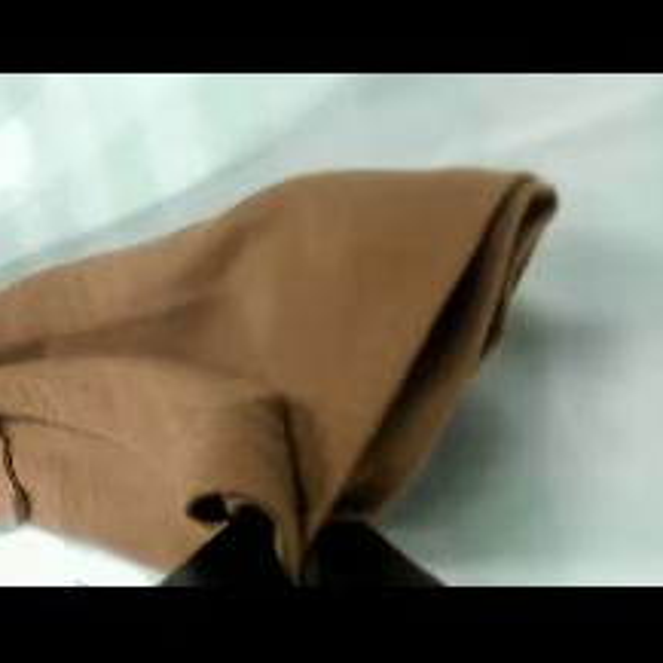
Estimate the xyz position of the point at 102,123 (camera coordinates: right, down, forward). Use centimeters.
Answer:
(-10.2, -9.2, 31.1)

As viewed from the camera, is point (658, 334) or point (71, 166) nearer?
point (658, 334)

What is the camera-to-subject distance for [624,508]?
0.185 metres

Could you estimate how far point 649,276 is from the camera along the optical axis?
0.544ft

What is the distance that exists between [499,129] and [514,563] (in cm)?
12.7

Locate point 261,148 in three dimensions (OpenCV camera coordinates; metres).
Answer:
(-0.024, -0.063, 0.242)

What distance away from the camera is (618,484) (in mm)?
185

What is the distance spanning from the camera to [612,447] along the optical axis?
18.3cm

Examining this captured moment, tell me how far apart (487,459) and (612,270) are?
69mm

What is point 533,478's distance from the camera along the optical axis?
0.202m

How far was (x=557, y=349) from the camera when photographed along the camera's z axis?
7.36 inches

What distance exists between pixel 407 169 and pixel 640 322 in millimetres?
75

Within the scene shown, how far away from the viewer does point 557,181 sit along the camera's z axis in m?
0.175

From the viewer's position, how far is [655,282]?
165 millimetres

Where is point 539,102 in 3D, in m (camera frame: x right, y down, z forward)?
(0.049, -0.054, 0.172)

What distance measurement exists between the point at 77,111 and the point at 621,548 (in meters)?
0.286

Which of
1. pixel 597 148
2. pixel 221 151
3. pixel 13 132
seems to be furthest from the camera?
pixel 13 132

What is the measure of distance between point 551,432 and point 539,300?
0.037 meters

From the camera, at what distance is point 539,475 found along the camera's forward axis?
200mm

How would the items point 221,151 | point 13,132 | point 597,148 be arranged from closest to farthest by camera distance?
point 597,148, point 221,151, point 13,132

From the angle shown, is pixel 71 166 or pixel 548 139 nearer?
pixel 548 139

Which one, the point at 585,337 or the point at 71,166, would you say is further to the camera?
the point at 71,166
